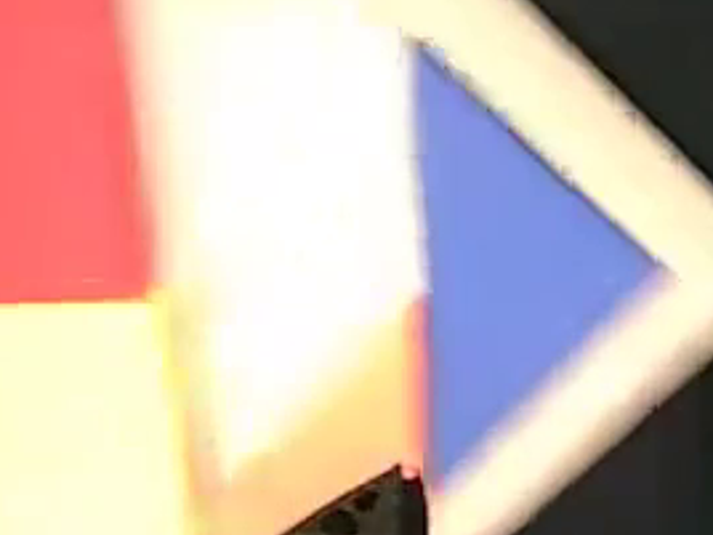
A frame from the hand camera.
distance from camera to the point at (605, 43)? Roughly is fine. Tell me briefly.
About 7 in.

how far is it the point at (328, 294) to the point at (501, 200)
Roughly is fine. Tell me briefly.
About 1 in, straight-line.

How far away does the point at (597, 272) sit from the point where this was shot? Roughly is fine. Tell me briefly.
7 in, roughly.

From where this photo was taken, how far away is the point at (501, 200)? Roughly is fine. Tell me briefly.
About 7 in.

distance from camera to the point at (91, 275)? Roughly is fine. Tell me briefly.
Close to 7 in.

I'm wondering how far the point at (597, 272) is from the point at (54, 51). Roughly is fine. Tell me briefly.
About 3 in.

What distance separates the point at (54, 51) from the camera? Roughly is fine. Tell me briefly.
Around 7 in.

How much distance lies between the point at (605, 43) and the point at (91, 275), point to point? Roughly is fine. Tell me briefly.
Somewhere around 3 in.

